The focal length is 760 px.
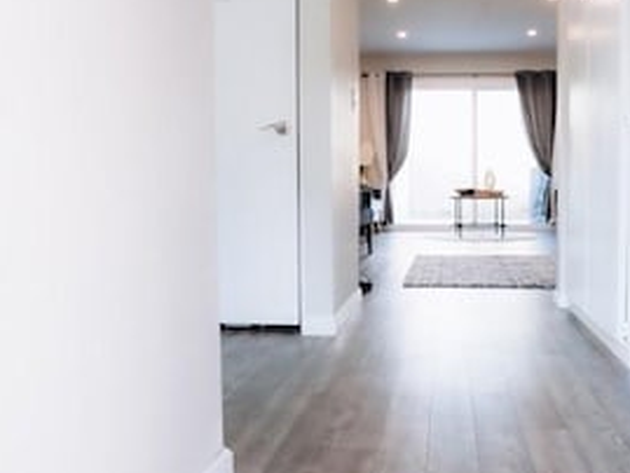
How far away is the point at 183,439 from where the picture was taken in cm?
150

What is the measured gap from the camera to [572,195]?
12.3ft

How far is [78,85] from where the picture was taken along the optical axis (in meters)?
1.09

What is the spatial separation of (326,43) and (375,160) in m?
7.03

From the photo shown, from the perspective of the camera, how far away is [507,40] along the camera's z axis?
9349 mm

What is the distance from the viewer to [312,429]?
2119 millimetres

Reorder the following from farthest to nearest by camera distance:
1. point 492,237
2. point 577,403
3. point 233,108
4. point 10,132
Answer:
point 492,237 > point 233,108 > point 577,403 > point 10,132

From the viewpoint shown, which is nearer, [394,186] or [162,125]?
[162,125]

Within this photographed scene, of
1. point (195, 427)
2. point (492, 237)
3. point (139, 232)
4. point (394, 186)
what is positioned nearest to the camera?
point (139, 232)

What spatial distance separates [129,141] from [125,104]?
0.20ft

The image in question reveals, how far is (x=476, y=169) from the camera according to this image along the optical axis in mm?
10661

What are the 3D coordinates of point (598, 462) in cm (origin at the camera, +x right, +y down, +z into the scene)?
(68, 54, 177)

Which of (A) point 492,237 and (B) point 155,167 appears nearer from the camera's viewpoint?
(B) point 155,167

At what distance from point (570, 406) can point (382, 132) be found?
8.38m

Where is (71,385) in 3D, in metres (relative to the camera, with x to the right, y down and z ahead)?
(-0.32, 0.20, 1.07)

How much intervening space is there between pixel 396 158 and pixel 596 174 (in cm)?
733

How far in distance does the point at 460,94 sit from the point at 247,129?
7.50 m

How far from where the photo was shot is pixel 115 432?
1.20m

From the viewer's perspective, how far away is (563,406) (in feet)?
7.33

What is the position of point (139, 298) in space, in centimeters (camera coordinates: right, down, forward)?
(-29, 10, 131)

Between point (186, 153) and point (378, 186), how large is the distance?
29.6 feet

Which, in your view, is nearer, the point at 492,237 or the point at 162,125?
the point at 162,125

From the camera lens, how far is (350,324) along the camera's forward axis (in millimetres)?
3694
